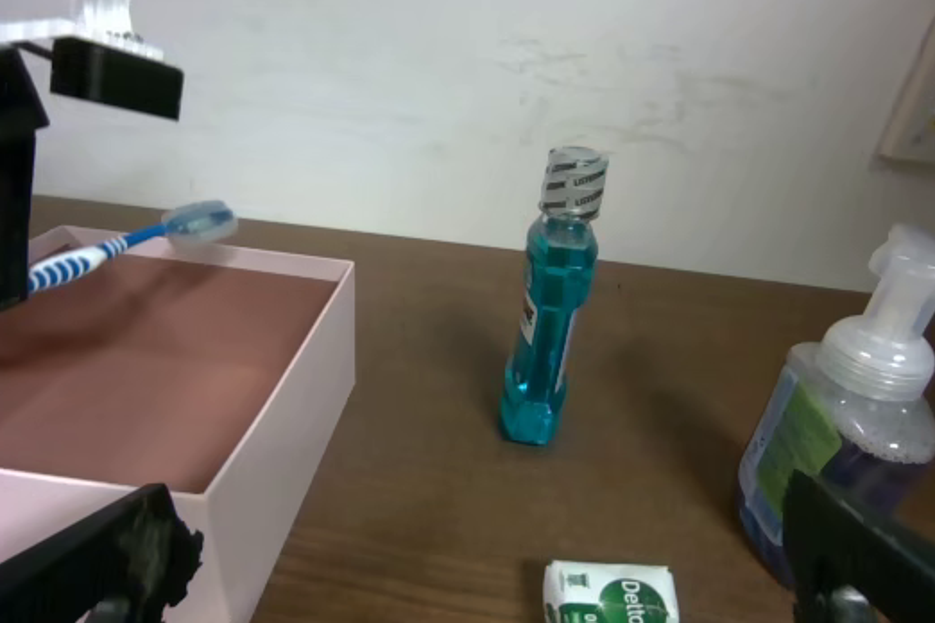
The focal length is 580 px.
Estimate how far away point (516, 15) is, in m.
0.52
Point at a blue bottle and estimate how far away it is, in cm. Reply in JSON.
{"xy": [559, 240], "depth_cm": 29.9}
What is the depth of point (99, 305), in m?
0.39
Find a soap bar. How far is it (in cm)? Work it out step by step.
Location: (595, 593)
Endpoints: (543, 593), (674, 593)
Apparent size = 674 - 543 = 131 px
Actual size ≈ 5.4 cm
Distance from the camera = focal length × actual size / apparent size = 580 × 5.4 / 131 = 23.9 cm
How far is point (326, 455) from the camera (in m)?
0.34
